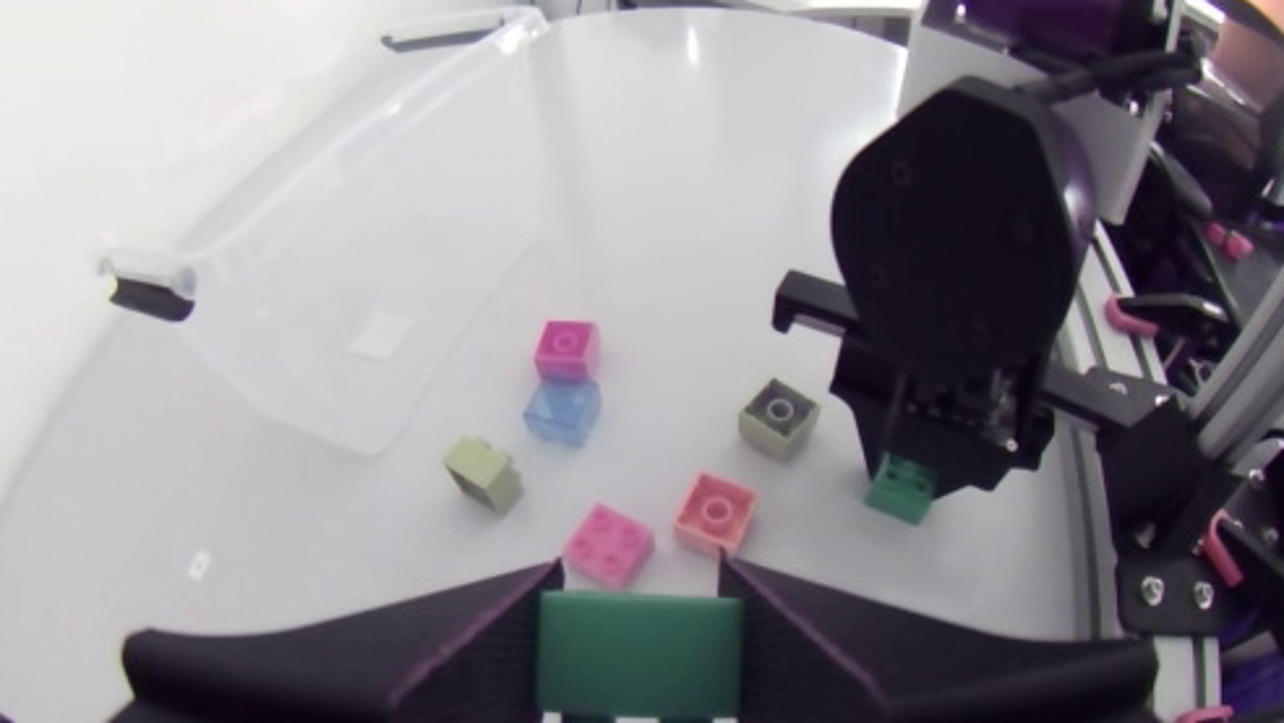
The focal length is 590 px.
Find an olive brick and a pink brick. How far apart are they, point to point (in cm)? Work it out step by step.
Olive brick: pixel (484, 468), depth ≈ 28.4 cm
Pink brick: pixel (606, 544), depth ≈ 26.8 cm
Offset across the image ≈ 7.0 cm
Depth offset = 28.4 - 26.8 = 1.6 cm
Straight-line distance = √(offset across the image² + depth offset²) = √(7.0² + 1.6²) = 7.2 cm
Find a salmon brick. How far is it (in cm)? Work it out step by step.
Pixel: (713, 510)
Edge pixels: (697, 551), (732, 481)
Span in the image = √((732 - 697)² + (551 - 481)²) = 78 px
True span ≈ 3.8 cm
Depth = focal length · true span / span in the image = 590 · 3.8 / 78 = 28.7 cm
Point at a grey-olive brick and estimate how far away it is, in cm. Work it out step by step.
Pixel: (781, 416)
Edge pixels: (758, 451), (796, 389)
Span in the image = √((796 - 758)² + (451 - 389)²) = 73 px
True span ≈ 3.9 cm
Depth = focal length · true span / span in the image = 590 · 3.9 / 73 = 31.5 cm
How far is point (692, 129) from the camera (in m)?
0.535
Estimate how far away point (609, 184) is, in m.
0.482
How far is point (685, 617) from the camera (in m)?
0.090
